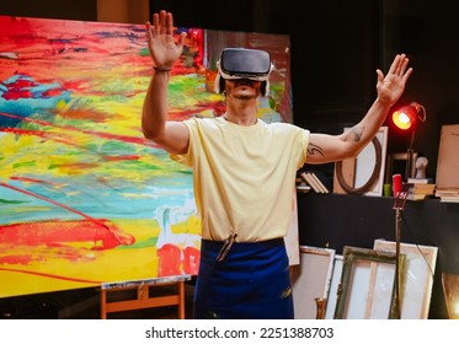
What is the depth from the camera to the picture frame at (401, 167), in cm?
404.7
